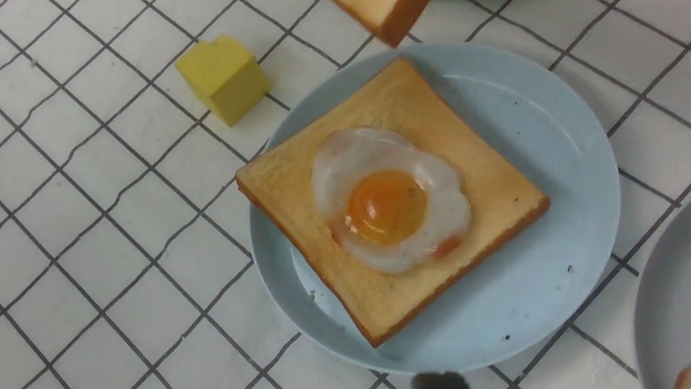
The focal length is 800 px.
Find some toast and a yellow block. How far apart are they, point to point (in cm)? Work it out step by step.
Toast: pixel (396, 105), depth ≈ 43.4 cm
Yellow block: pixel (220, 68), depth ≈ 46.5 cm
Gap across the image ≈ 10.2 cm
Depth gap = 46.5 − 43.4 = 3.1 cm
Straight-line distance = √(gap across the image² + depth gap²) = √(10.2² + 3.1²) = 10.7 cm
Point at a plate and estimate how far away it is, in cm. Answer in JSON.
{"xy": [517, 297], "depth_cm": 39.9}
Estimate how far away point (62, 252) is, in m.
0.484
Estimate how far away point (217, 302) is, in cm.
44.2
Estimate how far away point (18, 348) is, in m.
0.465
